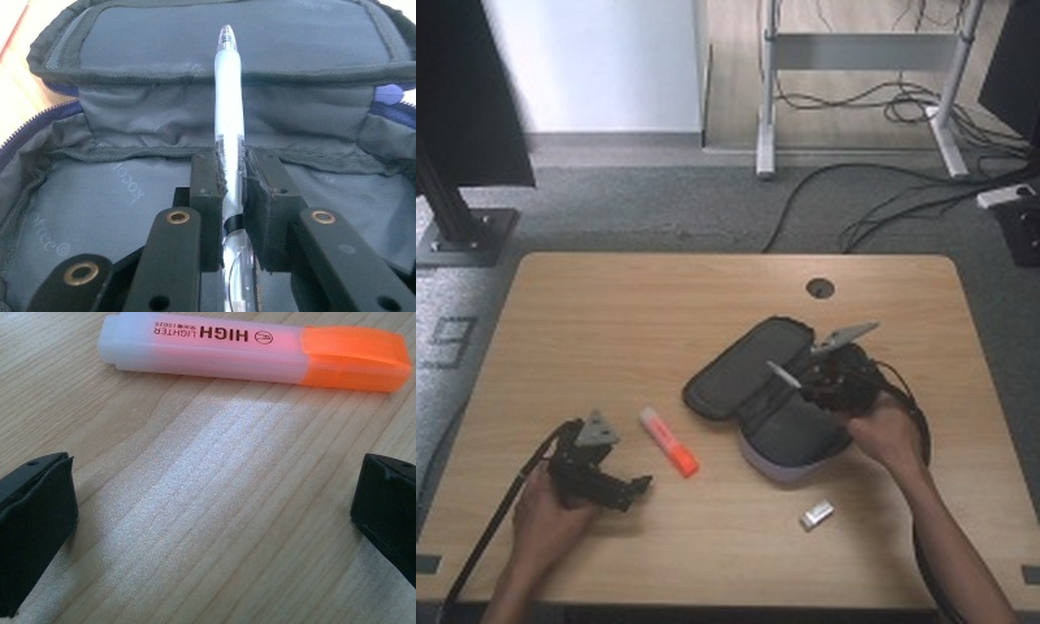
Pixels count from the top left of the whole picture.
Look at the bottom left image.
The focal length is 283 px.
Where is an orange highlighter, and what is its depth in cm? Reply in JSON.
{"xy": [252, 351], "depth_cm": 10.5}
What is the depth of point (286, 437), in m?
0.106
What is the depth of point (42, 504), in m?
0.068
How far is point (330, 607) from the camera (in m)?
0.084
